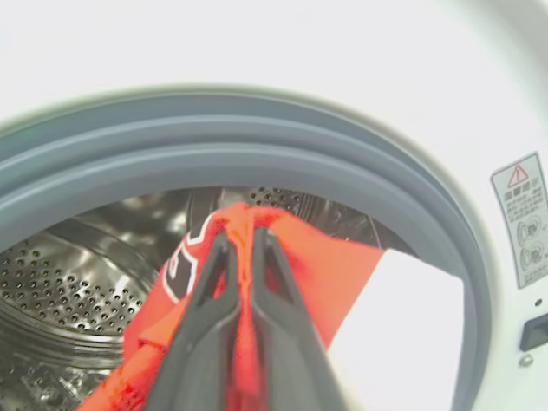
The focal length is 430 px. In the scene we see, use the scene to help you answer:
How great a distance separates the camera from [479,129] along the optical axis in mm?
188

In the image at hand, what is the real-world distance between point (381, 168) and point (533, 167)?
0.285 ft

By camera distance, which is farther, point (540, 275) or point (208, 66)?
point (540, 275)

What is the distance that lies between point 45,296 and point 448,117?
1.761ft

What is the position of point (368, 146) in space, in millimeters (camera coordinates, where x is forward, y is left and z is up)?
(171, -37, 23)

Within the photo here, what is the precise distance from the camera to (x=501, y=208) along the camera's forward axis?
21.2 cm

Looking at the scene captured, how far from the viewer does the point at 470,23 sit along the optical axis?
0.534ft

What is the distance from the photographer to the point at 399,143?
0.583ft

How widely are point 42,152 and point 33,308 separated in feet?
1.607

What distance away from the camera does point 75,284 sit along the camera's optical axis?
0.549 meters

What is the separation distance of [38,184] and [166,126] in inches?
1.79

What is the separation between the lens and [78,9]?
122 mm

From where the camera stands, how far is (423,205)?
19.3 centimetres

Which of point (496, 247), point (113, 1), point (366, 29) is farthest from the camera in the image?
point (496, 247)

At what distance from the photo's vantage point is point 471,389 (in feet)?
0.849

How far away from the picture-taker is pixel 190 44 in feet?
0.447

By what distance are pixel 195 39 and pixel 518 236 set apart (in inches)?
7.39

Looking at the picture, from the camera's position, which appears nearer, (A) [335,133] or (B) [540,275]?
(A) [335,133]

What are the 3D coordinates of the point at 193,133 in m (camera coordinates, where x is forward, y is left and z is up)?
(0.145, 0.028, 0.024)

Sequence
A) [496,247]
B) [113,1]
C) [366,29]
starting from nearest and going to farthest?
[113,1]
[366,29]
[496,247]

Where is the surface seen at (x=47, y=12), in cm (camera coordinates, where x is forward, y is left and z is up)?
(12.0, 6.5, 5.6)

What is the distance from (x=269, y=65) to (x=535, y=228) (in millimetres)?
169

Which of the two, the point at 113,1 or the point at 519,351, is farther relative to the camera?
the point at 519,351
